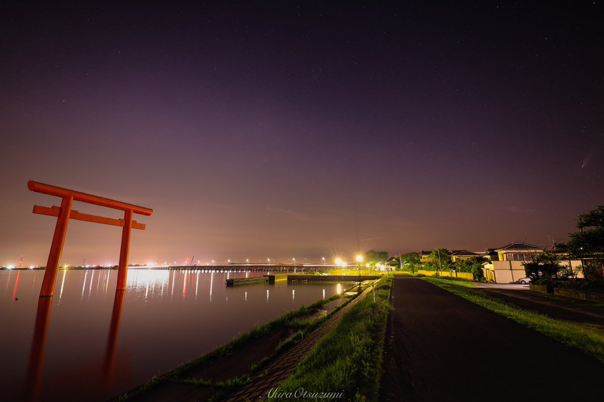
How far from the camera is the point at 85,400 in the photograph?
10.6 metres

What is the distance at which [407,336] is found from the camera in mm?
10539

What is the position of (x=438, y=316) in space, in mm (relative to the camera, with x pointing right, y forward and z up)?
(7442, 14367, -6304)

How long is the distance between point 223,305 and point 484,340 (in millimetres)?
33110

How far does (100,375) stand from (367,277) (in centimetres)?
6303

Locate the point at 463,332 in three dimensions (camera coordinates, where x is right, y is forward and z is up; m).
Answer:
(6.73, 11.00, -5.48)

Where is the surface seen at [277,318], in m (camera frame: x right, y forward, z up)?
(-2.09, 22.58, -10.04)

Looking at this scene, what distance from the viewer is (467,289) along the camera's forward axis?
28.3m

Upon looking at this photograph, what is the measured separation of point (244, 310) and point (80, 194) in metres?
25.0

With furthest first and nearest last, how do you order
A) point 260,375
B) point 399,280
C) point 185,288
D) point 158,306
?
point 185,288 > point 399,280 > point 158,306 > point 260,375

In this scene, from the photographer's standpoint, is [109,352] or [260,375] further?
[109,352]

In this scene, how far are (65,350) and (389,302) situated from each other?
21.9 meters

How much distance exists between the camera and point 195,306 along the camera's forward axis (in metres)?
35.3

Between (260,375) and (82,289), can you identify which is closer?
(260,375)

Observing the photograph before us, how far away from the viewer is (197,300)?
41.0m

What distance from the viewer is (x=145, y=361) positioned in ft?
48.8

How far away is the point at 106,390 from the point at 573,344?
18272 mm

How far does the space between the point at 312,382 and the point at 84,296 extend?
5255 cm

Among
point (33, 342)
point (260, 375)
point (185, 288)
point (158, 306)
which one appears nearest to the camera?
point (260, 375)

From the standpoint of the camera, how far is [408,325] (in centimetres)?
1241

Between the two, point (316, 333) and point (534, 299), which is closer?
point (316, 333)

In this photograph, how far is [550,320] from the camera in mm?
12977

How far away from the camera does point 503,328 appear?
11445 mm
